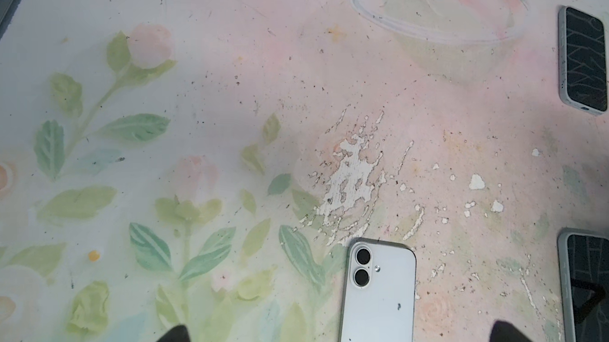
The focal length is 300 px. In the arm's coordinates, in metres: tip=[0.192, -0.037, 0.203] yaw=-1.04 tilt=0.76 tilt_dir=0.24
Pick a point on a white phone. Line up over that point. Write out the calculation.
White phone: at (376, 315)
Spot straight below the gripper: (277, 276)
Gap right in the picture ≈ 0.093 m
Gap up in the picture ≈ -0.034 m
Picture right, in the arm's axes = (cos(yaw), sin(yaw)) = (cos(-1.04), sin(-1.04)) = (0.506, -0.862)
Picture up, in the arm's axes = (-sin(yaw), cos(yaw)) = (0.862, 0.506)
Move = gap right × picture right + gap up × picture up = 0.093 × (0.506, -0.862) + (-0.034) × (0.862, 0.506) = (0.018, -0.097) m
Target = tip + move = (0.192, -0.037) + (0.018, -0.097) = (0.210, -0.134) m
Distance to move = √(0.018² + (-0.097)²) = 0.099 m
Lined up already (within 0.02 m)? 0.099 ≥ 0.02, so no
